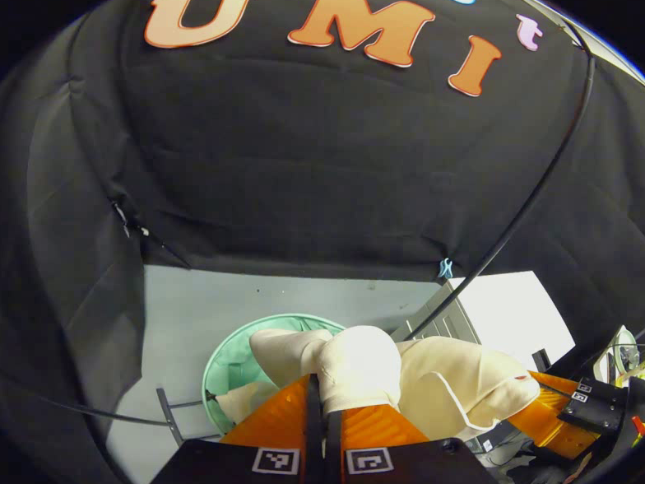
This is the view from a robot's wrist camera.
Query: The floor @ [259, 299] is how far from the camera? Measure in m. Tell me briefly.
Result: It's 1.212 m away.
Query: Work out how far the point at [347, 304] is from the camera's viewpoint. Measure in m. Tell me briefly.
Result: Estimated at 1.335 m.
Query: Between the point at [341, 185] and the point at [429, 221], which is at greater depth? Tell me briefly.
Result: The point at [429, 221], I'd say.
Query: I'd like the distance from the camera to the point at [453, 309]. Measure in m. Tell me briefly.
Result: About 0.664 m from the camera.
Query: What's the z-distance of the point at [336, 268] from the camera? Measure in m. Tell me briefly.
Result: The depth is 1.331 m.
Query: Estimate depth: the point at [314, 422]. Measure in m. Tell me briefly.
Result: 0.086 m.
Query: Checking: how far is the point at [267, 138] from my camera right now? Measure in m. Tell me briefly.
Result: The camera is 0.748 m from the point at [267, 138].
